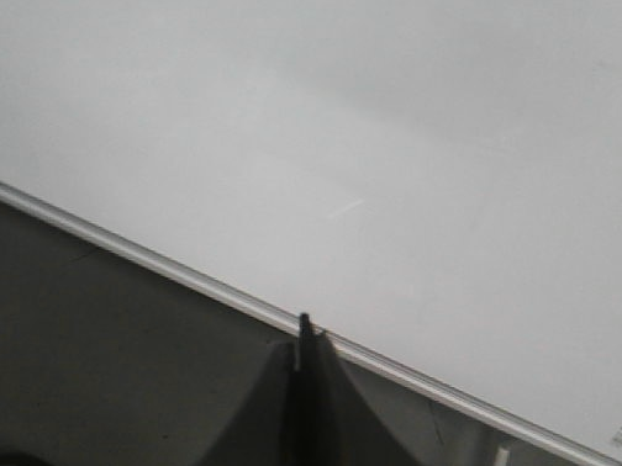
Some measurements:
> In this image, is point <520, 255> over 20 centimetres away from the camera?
yes
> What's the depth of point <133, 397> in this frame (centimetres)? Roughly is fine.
110 centimetres
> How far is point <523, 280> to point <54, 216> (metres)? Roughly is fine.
0.35 metres
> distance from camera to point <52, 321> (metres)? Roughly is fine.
1.14 metres
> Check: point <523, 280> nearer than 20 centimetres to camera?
no
